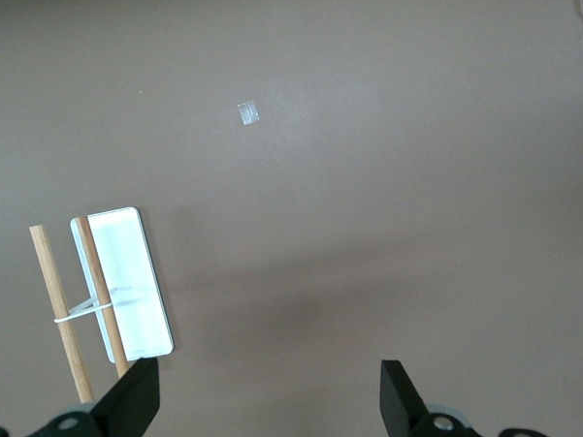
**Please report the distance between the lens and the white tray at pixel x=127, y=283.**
58.1 cm, roughly.

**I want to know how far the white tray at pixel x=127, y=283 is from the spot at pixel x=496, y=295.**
Somewhere around 57.0 cm.

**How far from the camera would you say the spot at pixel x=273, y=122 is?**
Looks like 54.8 cm.

